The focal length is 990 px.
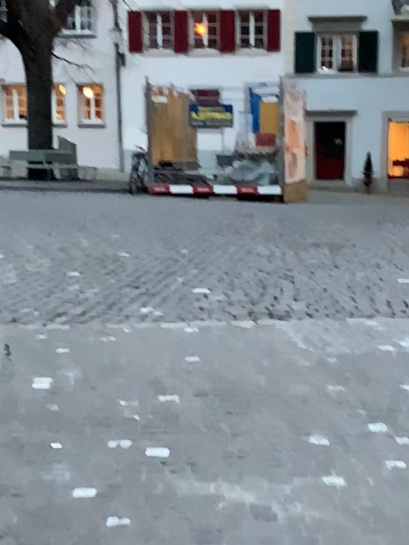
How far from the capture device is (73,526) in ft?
11.0

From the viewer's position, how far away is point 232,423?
459 cm

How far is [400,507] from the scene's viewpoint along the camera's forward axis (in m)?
3.60

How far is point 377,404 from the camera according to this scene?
16.1ft
